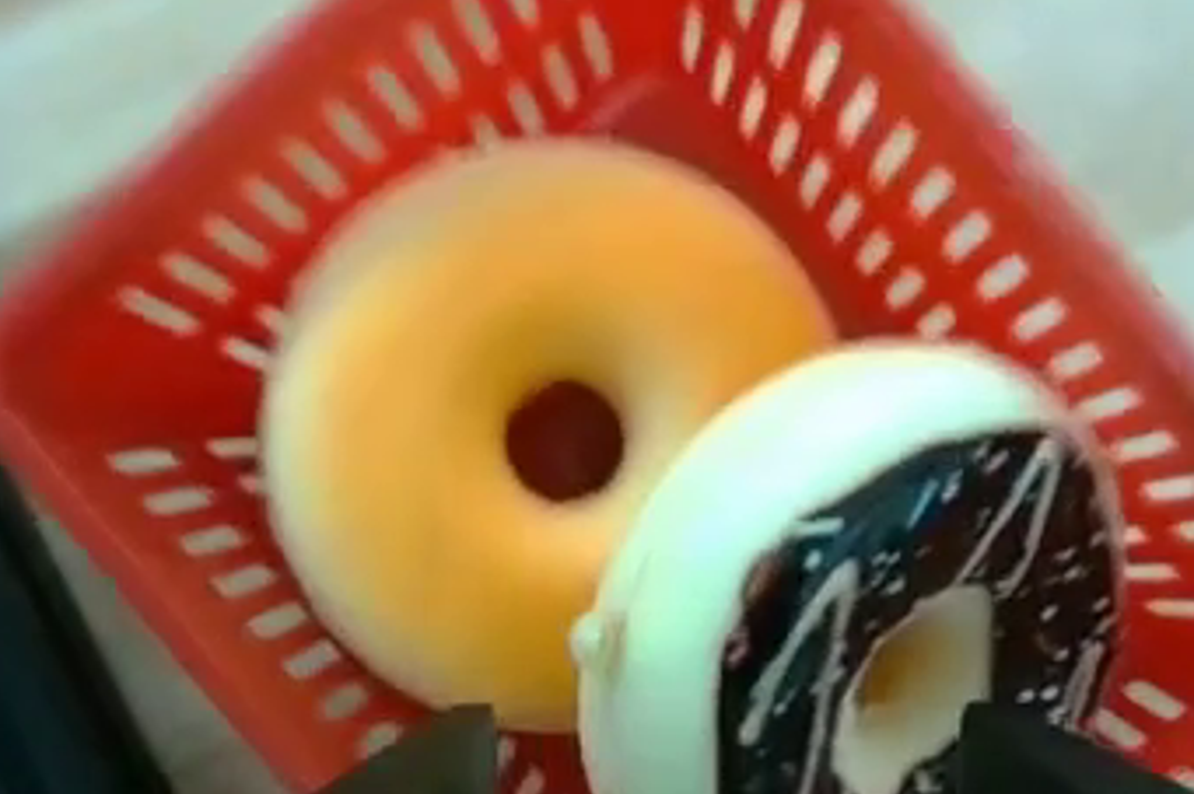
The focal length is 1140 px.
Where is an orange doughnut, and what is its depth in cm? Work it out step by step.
Pixel: (554, 267)
Edge pixels: (346, 640), (663, 162)
Apparent size = √((663 - 346)² + (640 - 162)²) = 574 px
Actual size ≈ 7.5 cm
Depth = focal length × actual size / apparent size = 1140 × 7.5 / 574 = 14.9 cm
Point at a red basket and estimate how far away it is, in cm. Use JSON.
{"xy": [695, 29], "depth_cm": 16.1}
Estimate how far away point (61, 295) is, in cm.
13.8
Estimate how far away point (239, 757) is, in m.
0.20
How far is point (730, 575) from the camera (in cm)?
12.2
